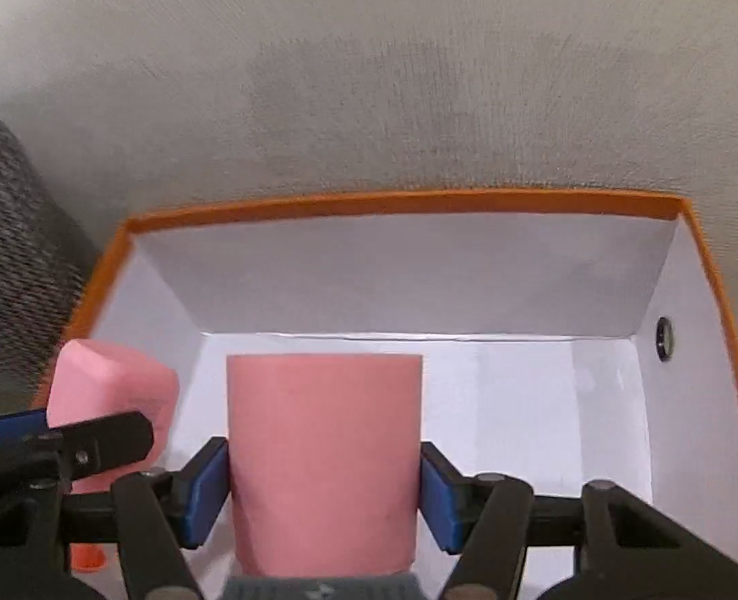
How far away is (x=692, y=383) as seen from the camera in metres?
0.196

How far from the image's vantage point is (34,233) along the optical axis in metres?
0.233

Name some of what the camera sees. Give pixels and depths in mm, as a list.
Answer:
- straight-sided pink cup [325,457]: 108 mm
- open orange box [730,349]: 161 mm
- sofa [400,42]: 202 mm

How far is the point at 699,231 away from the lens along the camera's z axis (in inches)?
7.36

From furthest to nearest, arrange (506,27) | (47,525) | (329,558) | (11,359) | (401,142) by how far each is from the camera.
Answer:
1. (11,359)
2. (401,142)
3. (506,27)
4. (329,558)
5. (47,525)

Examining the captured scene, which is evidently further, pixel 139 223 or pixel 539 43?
pixel 139 223

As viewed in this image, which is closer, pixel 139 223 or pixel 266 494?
pixel 266 494

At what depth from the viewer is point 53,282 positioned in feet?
0.844

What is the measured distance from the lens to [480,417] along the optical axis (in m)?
0.267

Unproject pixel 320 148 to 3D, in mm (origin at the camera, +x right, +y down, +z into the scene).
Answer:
(-22, -72, 232)

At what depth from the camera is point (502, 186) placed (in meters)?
0.227

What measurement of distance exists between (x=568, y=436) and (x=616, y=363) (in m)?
0.054

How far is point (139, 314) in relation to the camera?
0.873 ft

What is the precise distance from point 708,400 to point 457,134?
161 millimetres

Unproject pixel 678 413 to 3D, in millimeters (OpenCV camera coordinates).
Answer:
(151, 52, 208)

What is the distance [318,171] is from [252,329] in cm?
11.9

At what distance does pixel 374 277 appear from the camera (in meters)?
0.257

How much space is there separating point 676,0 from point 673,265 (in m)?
0.125
